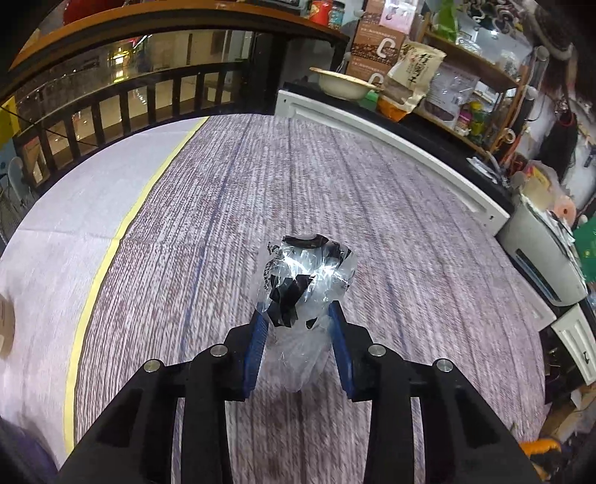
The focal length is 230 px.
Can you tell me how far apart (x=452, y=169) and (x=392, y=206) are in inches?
14.19

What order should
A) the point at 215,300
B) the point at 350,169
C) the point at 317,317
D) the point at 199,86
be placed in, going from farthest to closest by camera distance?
the point at 199,86, the point at 350,169, the point at 215,300, the point at 317,317

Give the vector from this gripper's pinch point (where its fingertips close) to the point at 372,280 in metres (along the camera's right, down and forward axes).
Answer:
(0.064, -0.008, 0.061)

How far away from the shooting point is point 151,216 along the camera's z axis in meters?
0.190

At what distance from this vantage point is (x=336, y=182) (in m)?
0.283

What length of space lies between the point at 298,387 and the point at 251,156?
0.913 feet

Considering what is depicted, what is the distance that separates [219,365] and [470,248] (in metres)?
0.337

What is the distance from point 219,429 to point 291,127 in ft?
1.455

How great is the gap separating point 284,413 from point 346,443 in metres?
0.046

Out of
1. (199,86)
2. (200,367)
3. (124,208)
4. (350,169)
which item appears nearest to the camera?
(200,367)

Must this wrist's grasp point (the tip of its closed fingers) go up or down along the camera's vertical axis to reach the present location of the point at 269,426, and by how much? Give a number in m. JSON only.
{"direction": "down", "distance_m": 0.071}

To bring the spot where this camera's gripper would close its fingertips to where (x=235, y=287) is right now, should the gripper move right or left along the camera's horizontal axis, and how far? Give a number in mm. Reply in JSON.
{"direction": "left", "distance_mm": 47}

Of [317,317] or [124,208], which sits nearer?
[317,317]

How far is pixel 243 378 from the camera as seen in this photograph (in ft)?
0.220

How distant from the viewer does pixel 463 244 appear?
0.264 m

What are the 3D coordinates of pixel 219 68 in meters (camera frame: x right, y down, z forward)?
(-0.429, -0.976, 0.886)

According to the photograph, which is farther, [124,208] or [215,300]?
[124,208]

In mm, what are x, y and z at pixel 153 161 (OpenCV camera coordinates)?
(-200, -122, 251)

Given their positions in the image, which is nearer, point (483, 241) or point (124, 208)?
point (124, 208)

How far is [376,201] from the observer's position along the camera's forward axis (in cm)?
27.5

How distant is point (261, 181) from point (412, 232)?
0.620 feet

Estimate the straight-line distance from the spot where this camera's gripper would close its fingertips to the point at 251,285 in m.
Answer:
0.052

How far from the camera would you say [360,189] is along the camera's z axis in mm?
285

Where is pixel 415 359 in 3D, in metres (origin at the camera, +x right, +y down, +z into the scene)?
(0.092, 0.086, 0.149)

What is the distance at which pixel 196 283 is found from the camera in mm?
158

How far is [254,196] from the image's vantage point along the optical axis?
0.769 feet

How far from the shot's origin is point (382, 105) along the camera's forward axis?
1.721 feet
